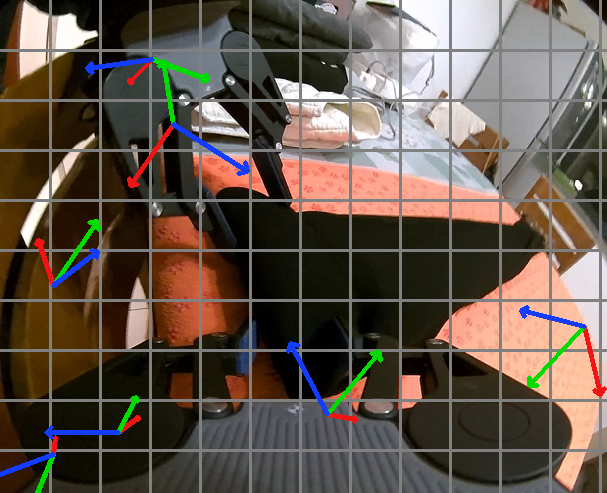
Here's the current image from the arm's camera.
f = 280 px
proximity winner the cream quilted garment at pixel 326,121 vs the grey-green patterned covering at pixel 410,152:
the cream quilted garment
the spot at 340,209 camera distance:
11.6 inches
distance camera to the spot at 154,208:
5.0 inches
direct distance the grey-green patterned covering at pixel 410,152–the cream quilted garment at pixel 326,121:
11.5 inches
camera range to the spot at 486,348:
9.5 inches
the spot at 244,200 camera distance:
7.9 inches
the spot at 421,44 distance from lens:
21.5 inches
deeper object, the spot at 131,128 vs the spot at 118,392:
the spot at 131,128
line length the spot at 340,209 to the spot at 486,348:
8.8 inches
